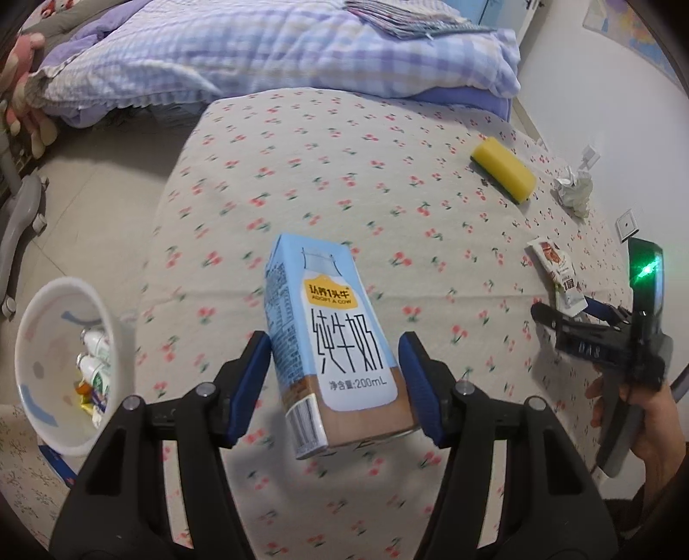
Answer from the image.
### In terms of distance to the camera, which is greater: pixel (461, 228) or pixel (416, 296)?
pixel (461, 228)

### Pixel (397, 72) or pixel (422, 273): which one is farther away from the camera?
pixel (397, 72)

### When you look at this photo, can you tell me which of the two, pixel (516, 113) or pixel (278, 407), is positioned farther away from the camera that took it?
pixel (516, 113)

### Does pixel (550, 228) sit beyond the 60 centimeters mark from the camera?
no

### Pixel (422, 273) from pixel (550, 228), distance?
23.7 centimeters

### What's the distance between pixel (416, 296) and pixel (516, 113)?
195.1 centimeters

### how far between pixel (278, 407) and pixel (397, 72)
39.7 centimeters

